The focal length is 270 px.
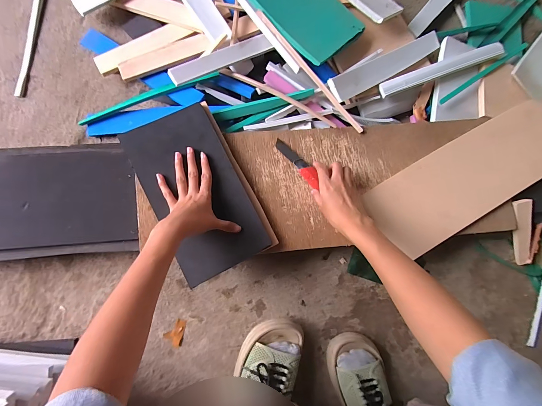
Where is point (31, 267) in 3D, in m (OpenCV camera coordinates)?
(-0.442, 0.119, 0.503)

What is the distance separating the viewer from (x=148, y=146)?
1.504ft

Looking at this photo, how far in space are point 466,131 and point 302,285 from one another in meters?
0.44

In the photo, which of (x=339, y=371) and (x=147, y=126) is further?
(x=339, y=371)

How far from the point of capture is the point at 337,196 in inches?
16.71

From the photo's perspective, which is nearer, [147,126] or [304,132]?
[147,126]

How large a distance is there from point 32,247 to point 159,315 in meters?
0.24

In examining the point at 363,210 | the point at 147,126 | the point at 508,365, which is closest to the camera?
the point at 508,365

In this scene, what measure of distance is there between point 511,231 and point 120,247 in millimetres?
754

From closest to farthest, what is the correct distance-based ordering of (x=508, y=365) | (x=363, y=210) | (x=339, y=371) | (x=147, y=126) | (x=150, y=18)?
(x=508, y=365)
(x=363, y=210)
(x=147, y=126)
(x=339, y=371)
(x=150, y=18)

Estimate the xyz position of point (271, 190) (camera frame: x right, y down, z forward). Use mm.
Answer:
(0, -24, 499)

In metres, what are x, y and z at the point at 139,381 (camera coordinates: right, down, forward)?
(-0.239, 0.325, 0.493)

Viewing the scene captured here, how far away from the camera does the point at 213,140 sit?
18.63 inches

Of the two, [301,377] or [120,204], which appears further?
[301,377]

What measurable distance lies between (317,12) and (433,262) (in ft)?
1.82

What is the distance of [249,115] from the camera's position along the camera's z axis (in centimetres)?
52.5

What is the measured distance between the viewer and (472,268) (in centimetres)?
57.0

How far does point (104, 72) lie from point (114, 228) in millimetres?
307

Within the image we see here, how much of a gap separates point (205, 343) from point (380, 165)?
0.48m

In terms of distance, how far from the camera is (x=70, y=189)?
1.558ft

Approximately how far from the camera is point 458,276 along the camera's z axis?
565 millimetres

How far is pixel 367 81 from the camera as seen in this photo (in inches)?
21.09

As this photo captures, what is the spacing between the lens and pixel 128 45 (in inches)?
21.49
